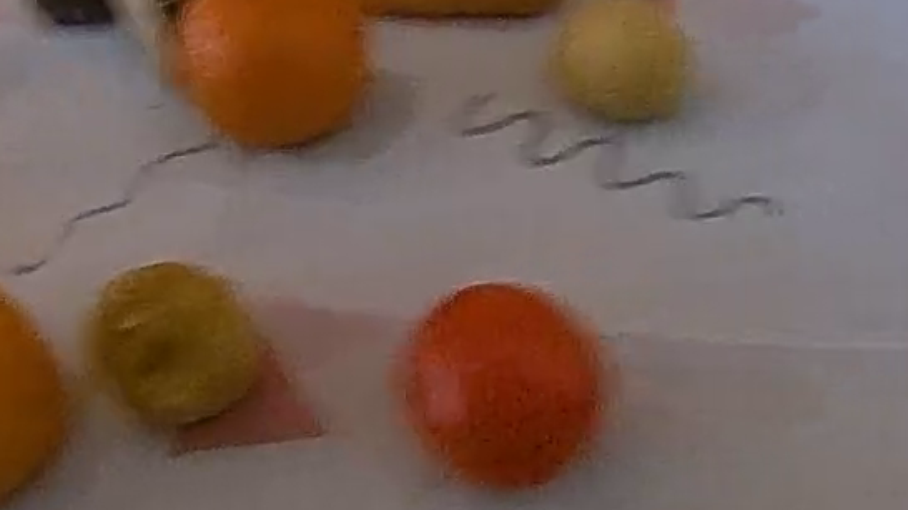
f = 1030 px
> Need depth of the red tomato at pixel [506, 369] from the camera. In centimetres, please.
13.4 centimetres
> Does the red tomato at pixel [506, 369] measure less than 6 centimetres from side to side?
Yes
